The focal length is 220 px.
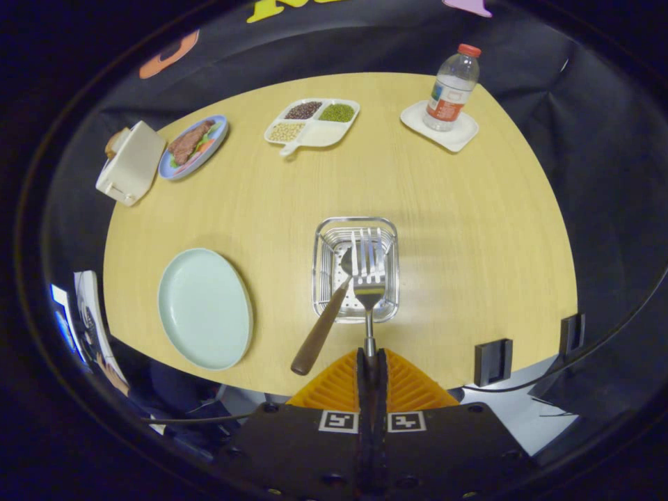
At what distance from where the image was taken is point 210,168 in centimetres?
38.6

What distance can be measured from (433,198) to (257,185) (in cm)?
28.3

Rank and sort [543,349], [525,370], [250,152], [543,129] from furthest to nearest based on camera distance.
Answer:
[525,370], [543,129], [250,152], [543,349]

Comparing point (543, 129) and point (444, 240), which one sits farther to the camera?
point (543, 129)

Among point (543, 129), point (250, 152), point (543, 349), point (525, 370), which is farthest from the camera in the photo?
point (525, 370)

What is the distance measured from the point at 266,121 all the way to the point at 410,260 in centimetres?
44.5

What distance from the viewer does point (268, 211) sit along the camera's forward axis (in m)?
0.334

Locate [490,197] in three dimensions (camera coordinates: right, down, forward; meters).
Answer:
(0.235, -0.099, 0.276)

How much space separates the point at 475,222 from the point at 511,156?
20.4 cm

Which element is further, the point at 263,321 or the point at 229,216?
the point at 229,216

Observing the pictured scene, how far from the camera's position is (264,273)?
1.019 ft

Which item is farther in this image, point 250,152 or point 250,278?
point 250,152

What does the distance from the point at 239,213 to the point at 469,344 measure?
41.1 centimetres

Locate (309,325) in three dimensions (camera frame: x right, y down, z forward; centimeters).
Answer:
(-3.6, 11.2, 28.3)

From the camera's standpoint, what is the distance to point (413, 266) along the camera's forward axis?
0.276 m

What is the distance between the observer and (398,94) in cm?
36.3

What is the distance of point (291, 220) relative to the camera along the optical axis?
1.060 ft

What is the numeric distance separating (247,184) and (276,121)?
0.165m

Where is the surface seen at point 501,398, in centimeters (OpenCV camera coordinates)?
(87.9, 98.8, 71.0)

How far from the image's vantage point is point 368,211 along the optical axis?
0.305 m

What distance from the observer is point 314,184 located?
33.2 centimetres

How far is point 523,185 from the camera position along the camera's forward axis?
26.8 centimetres

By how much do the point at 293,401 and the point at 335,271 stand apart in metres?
0.203
